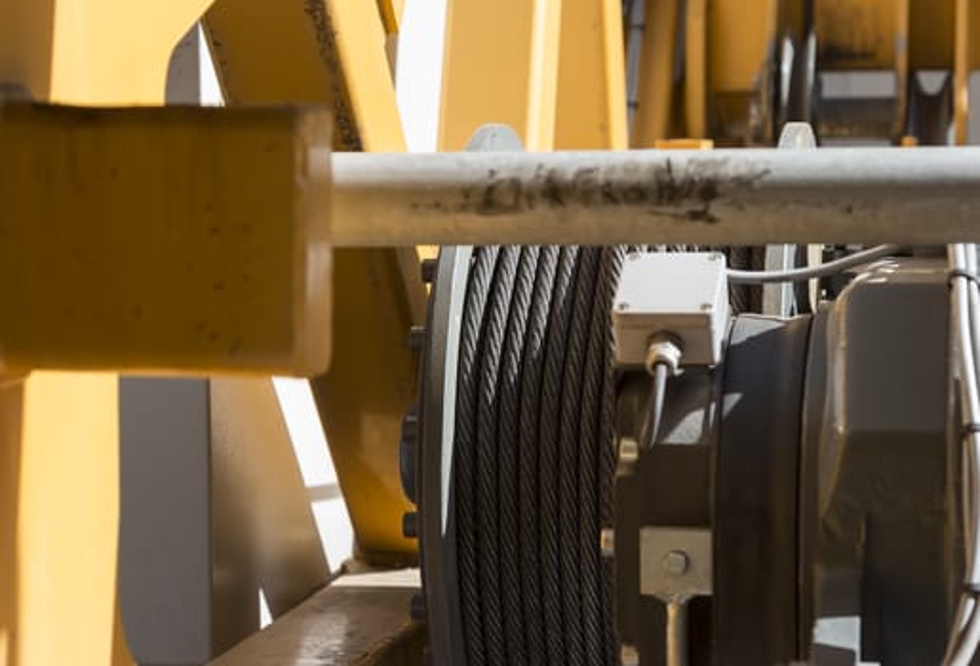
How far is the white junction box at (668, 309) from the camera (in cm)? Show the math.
Endpoints: (611, 309), (730, 309)
Physical size ≈ 11.9 cm
Size in pixels = 730 - 611 = 119 px
Focal length ≈ 1850 px
Distance = focal length * physical size / size in pixels = 1850 * 11.9 / 119 = 185.0 cm
